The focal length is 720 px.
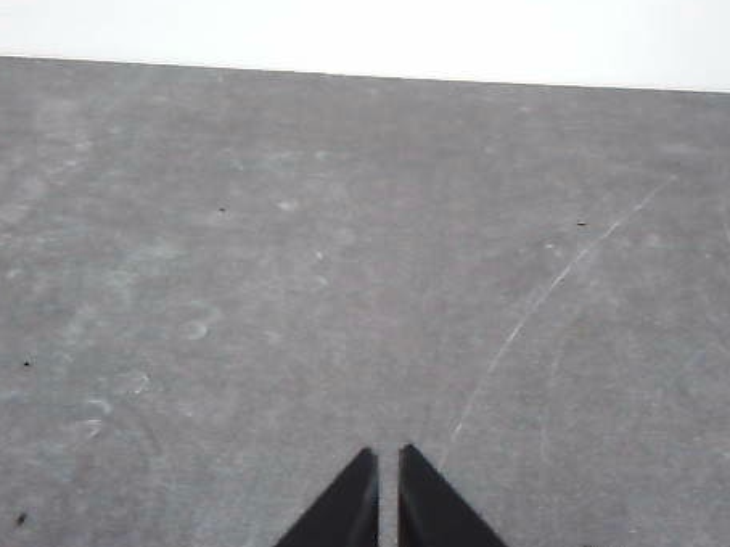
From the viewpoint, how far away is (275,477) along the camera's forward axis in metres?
0.27

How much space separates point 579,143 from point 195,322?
0.36 meters

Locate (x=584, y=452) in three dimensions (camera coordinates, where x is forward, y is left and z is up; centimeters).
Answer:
(28.8, -8.8, -7.2)

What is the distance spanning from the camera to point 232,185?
0.48m

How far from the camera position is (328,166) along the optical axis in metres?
0.52

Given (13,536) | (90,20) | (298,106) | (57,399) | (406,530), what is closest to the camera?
(406,530)

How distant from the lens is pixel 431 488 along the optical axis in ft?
0.34

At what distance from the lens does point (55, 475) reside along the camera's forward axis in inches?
10.55

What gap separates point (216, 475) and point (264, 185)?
0.25 meters

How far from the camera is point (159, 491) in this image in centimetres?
26.4

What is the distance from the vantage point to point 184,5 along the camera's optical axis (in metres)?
0.65

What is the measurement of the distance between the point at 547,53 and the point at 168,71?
34.7 cm

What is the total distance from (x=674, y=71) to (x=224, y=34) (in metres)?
0.42

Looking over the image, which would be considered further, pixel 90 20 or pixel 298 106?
pixel 90 20

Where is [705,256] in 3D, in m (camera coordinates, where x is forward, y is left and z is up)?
(0.431, -0.203, 0.010)

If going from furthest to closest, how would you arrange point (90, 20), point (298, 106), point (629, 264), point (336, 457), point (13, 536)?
point (90, 20) → point (298, 106) → point (629, 264) → point (336, 457) → point (13, 536)

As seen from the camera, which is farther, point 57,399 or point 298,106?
point 298,106

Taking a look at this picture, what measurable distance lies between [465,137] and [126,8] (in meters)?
0.33

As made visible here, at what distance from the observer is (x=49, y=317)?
0.35 metres

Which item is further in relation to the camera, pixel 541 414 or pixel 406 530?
pixel 541 414

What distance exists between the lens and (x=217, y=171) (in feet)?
1.64

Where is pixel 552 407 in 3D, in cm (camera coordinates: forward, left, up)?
(31.0, -8.1, -5.8)

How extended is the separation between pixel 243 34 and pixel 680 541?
0.56 m
